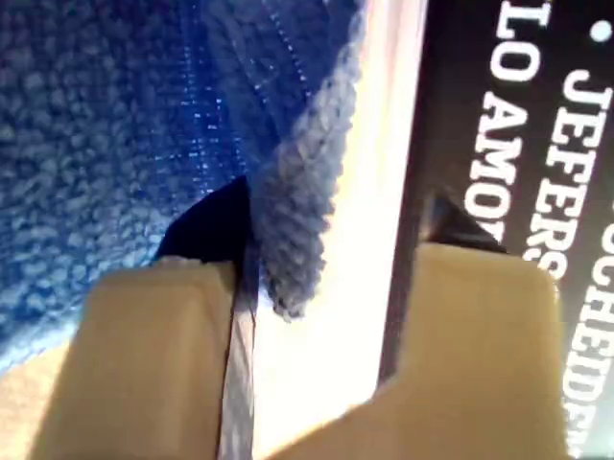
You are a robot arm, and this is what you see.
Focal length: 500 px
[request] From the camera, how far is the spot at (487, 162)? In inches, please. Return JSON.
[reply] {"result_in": 12.9}
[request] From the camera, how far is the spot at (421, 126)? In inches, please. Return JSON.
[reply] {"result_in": 13.0}
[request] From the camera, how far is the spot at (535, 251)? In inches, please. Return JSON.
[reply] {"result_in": 13.2}
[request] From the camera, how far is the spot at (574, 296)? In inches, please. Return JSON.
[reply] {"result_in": 13.3}
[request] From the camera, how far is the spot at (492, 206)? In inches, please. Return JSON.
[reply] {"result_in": 13.2}
